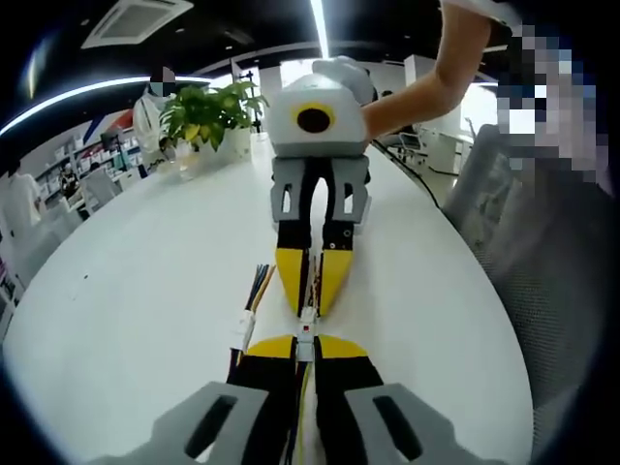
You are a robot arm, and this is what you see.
What is the depth value of the point at 429,376, in inches? Say it as you would aloud.
Answer:
four inches
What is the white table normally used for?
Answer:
It gives people a flat surface to work at and put things on.
depth check: the potted plant seen at 208,111 vs the point at 401,357, which is farther
Answer:
the potted plant seen at 208,111
the point at 176,119 further from lens than the point at 182,382
(Y/N)
Answer:
Y
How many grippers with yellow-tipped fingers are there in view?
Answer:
Two
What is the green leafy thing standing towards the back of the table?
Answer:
A potted plant
Where along the depth axis is the point at 358,69, counting from the camera, in inches? Say it as you would aloud.
Answer:
five inches
